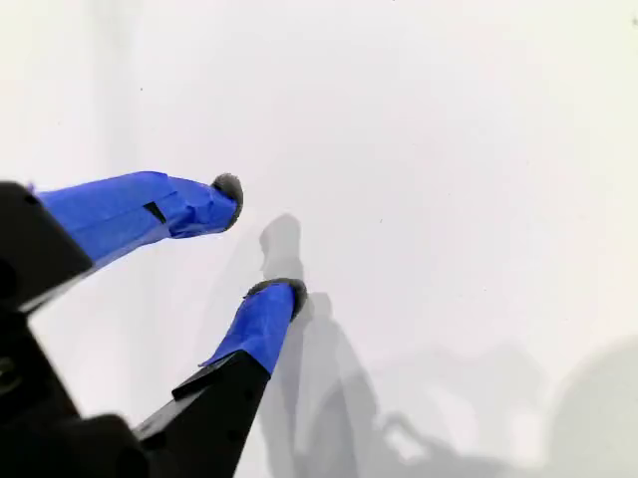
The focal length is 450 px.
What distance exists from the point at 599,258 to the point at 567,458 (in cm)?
4.8

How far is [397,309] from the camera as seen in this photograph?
13.3 cm

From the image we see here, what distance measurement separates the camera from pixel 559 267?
0.108m

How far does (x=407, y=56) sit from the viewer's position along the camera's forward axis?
135 millimetres

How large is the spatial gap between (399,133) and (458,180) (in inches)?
0.93

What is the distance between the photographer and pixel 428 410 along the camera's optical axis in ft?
0.414

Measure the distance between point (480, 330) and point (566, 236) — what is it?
3.2 cm

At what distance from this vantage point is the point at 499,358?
117 mm

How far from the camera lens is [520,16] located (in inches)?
4.61

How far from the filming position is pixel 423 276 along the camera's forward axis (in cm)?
12.9

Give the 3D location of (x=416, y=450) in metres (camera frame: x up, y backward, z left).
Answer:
(-0.060, -0.127, -0.026)

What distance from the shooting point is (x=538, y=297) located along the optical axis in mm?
111

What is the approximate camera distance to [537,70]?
113mm

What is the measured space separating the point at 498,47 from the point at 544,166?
0.036m

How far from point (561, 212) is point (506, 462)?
64mm

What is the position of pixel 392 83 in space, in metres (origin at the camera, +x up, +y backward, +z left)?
(0.048, -0.138, -0.021)

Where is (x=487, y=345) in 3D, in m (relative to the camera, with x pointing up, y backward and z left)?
(-0.028, -0.119, -0.043)

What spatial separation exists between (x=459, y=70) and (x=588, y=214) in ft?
0.174
